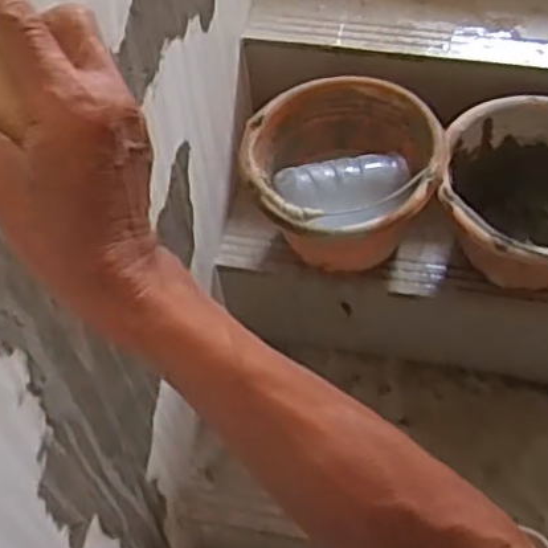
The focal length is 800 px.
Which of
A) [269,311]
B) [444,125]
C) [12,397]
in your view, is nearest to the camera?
[12,397]

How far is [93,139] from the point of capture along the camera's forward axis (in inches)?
13.35

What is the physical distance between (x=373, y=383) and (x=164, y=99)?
20.10 inches

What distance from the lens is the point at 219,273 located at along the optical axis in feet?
3.528

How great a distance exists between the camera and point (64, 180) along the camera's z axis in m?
0.346

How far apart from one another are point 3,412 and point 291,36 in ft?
2.217

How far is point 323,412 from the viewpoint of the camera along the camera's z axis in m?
0.388

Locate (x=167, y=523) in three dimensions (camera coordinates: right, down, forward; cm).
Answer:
(-13.3, 31.6, 105.3)

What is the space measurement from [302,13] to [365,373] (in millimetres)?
507

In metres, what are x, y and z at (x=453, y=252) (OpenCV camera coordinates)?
(0.239, -0.030, 1.046)

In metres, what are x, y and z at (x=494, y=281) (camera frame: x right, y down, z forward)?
(0.290, 0.009, 1.033)

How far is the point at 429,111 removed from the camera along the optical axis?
961 millimetres

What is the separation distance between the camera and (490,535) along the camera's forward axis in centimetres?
37.5

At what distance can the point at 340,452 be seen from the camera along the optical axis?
377 mm

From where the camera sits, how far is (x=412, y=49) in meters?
1.057

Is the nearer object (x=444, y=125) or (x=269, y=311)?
(x=444, y=125)

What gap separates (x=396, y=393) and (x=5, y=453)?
0.621m

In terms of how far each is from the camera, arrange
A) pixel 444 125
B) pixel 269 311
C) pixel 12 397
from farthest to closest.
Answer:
1. pixel 269 311
2. pixel 444 125
3. pixel 12 397

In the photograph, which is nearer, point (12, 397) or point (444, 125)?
point (12, 397)

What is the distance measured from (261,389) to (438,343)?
30.56 inches

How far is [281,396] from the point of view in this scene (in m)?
0.380
